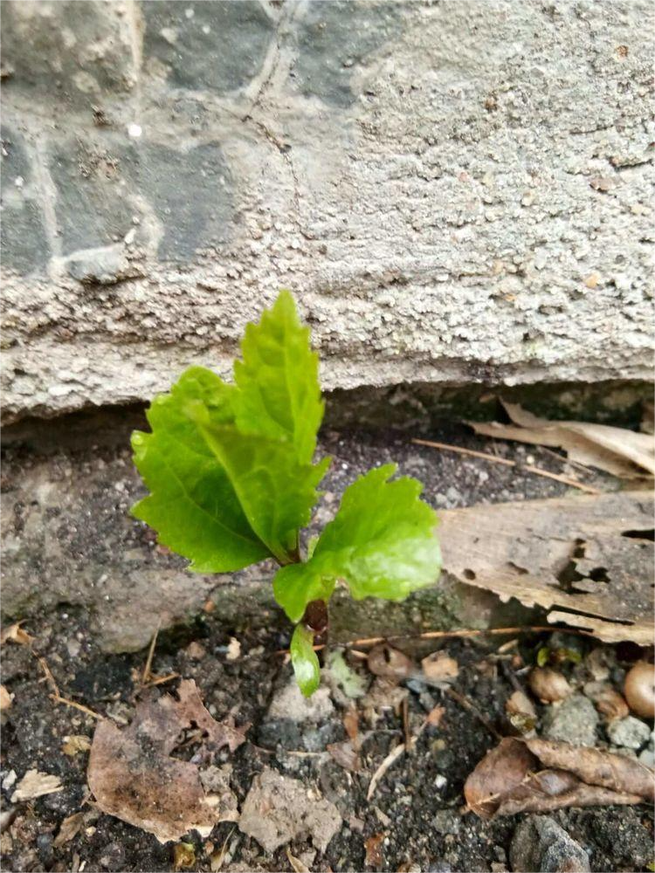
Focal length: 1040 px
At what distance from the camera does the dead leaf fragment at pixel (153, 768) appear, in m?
0.265 metres
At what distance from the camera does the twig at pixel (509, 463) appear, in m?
0.324 metres
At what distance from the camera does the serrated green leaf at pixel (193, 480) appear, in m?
0.234 metres
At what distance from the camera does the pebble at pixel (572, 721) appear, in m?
0.285 metres
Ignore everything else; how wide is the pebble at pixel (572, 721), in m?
0.014 metres
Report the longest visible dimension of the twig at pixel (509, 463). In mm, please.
60 millimetres
